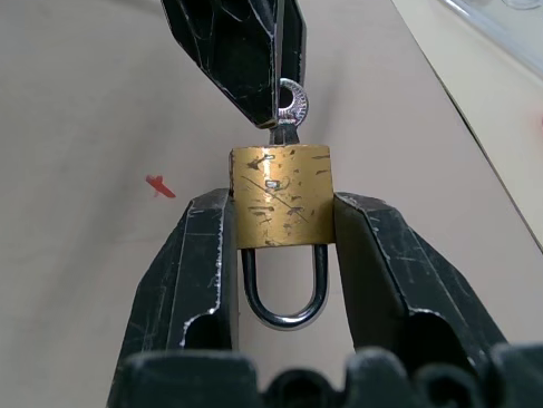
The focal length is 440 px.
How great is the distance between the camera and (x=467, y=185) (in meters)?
0.270

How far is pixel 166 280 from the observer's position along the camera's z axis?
6.7 centimetres

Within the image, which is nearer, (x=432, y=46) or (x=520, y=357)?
(x=520, y=357)

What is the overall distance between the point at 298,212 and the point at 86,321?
0.343 feet

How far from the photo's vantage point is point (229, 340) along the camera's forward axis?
6.4cm

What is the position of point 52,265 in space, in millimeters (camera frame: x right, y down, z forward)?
(-83, 23, 165)

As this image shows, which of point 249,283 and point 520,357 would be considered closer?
point 520,357

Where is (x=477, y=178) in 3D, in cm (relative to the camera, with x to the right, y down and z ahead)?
(12.7, -1.6, 27.7)

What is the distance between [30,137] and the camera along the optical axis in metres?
0.188

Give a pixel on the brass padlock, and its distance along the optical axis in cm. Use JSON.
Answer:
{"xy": [280, 195], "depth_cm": 9.6}

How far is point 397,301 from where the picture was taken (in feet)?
0.215

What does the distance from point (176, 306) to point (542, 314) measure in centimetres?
23.6

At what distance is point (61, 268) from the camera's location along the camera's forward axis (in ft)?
0.543

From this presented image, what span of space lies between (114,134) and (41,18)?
8.4cm

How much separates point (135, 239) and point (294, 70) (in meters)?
0.098

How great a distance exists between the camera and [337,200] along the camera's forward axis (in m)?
0.098

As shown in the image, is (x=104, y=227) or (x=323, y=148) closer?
(x=323, y=148)

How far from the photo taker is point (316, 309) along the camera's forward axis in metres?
0.110
